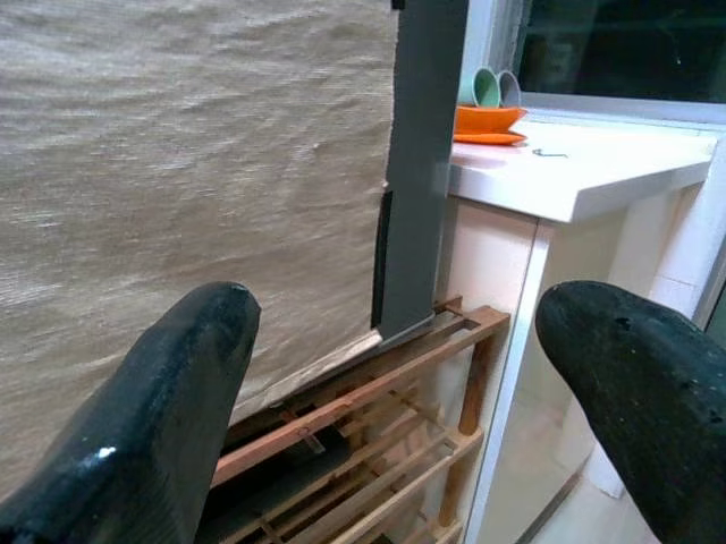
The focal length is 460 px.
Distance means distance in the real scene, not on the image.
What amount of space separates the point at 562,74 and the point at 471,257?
69.5 cm

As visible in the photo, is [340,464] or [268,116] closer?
[268,116]

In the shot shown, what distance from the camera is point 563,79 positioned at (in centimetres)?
101.3

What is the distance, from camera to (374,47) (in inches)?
11.75

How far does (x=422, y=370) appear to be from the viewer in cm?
44.5

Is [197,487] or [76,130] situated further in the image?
[76,130]

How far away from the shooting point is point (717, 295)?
83.4 cm

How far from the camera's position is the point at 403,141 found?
1.155 feet

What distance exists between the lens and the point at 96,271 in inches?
8.76

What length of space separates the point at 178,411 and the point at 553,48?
1168 millimetres

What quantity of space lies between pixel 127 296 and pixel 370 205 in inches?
7.02

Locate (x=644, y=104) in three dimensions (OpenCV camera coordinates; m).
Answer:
(0.543, -0.314, 0.866)

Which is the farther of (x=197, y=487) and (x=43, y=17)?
(x=43, y=17)

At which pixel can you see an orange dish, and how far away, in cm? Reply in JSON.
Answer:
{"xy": [490, 124], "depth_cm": 80.2}

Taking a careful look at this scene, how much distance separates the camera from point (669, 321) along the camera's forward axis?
70 mm

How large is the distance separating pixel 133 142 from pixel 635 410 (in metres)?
0.23

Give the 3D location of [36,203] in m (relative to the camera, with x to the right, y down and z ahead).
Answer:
(-0.144, -0.028, 0.199)

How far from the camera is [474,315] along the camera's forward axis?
53.3 centimetres
